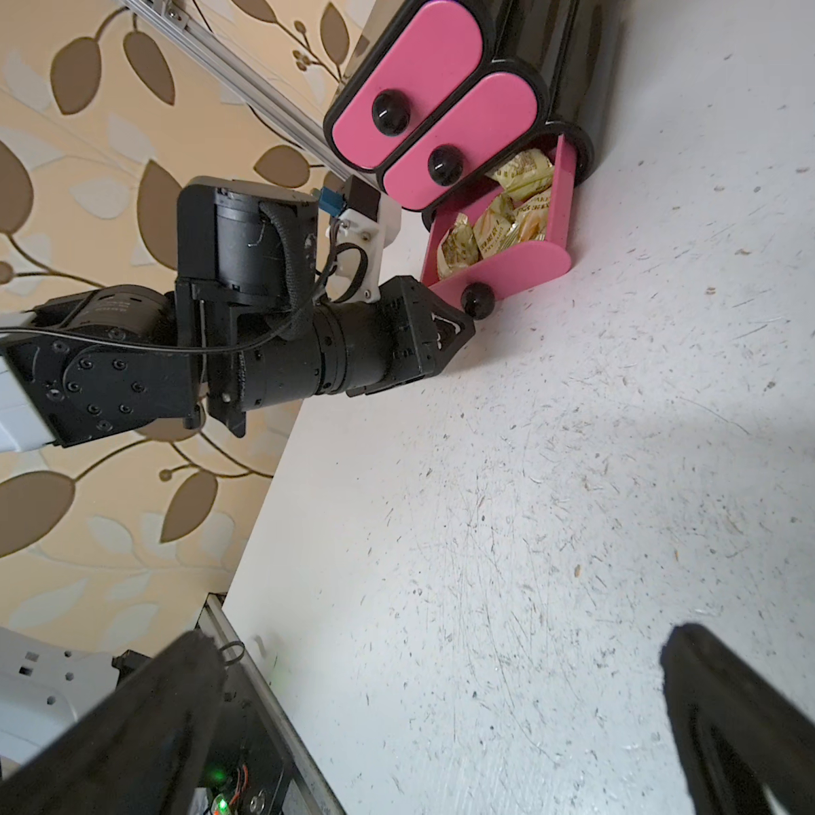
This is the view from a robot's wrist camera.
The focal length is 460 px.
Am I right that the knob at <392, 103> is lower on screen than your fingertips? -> No.
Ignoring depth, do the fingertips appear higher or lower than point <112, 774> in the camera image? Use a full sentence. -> The fingertips are higher in the camera image.
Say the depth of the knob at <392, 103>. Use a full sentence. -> The knob at <392, 103> lies at roughly 35.9 centimeters from the camera.
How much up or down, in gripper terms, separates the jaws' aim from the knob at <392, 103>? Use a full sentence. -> The gripper's vertical error to the knob at <392, 103>, expressed in its own frame, is 12.2 centimeters up.
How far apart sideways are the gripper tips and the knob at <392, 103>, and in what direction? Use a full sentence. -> Measured sideways from the fingers, the position of the knob at <392, 103> is 3.5 centimeters to the left.
